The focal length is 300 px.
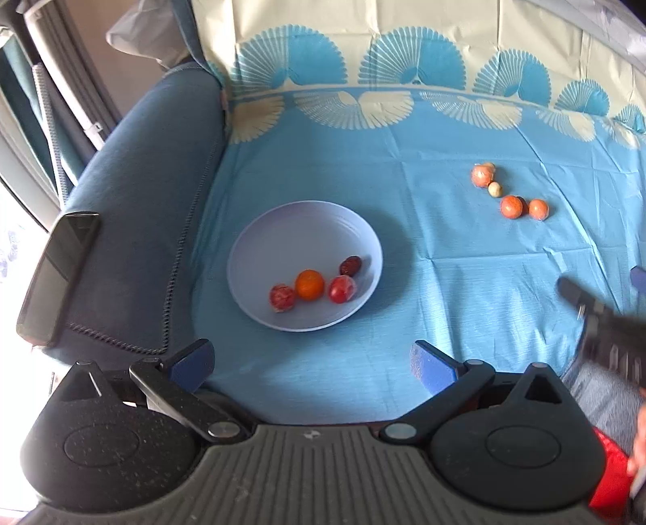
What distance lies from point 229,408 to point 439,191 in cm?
43.5

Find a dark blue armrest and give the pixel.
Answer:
(154, 210)

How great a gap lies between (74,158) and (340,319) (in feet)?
2.80

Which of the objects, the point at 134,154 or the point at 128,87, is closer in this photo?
the point at 134,154

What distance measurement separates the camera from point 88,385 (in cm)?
7.4

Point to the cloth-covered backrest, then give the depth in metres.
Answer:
[363, 49], 0.530 metres

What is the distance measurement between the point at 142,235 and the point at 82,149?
25.88 inches

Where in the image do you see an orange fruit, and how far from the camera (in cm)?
(309, 285), 35.2 cm

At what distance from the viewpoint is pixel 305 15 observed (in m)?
0.47

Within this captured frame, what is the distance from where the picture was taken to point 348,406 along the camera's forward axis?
11.89 inches

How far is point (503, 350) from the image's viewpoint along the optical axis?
0.30 m

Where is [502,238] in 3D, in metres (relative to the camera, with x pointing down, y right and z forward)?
(-0.046, 0.279, 0.384)

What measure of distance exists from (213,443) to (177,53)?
820mm

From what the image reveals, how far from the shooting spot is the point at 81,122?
21.33 inches

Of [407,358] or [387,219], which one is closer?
[407,358]

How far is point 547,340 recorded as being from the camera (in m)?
0.29

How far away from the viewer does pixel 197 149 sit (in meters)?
0.47

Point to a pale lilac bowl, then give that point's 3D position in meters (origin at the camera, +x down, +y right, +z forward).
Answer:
(250, 259), at (-0.014, -0.085, 0.396)

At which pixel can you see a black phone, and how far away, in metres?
(57, 275), 0.231 metres

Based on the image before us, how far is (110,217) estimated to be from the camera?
29.1cm

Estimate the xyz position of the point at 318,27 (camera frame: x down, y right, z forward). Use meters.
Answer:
(-0.521, 0.008, 0.491)

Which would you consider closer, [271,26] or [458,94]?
[271,26]

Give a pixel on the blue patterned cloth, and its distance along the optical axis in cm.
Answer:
[444, 283], 35.8 cm
